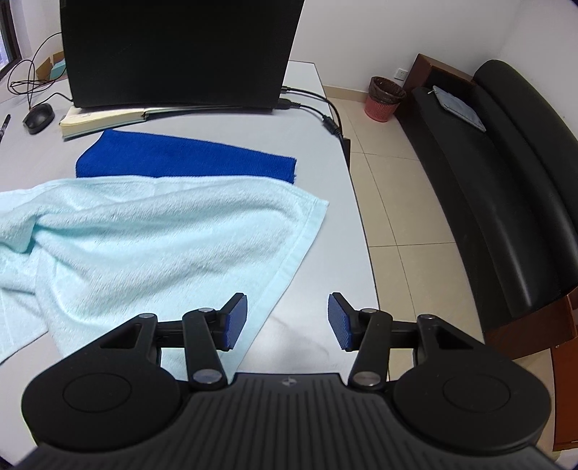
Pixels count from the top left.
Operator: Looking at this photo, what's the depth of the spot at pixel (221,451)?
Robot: 0.035 m
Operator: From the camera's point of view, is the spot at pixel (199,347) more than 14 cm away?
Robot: no
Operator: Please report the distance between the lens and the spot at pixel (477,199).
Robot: 1.061 m
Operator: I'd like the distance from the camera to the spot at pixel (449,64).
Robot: 1.420 m
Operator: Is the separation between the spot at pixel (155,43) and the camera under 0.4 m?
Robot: yes
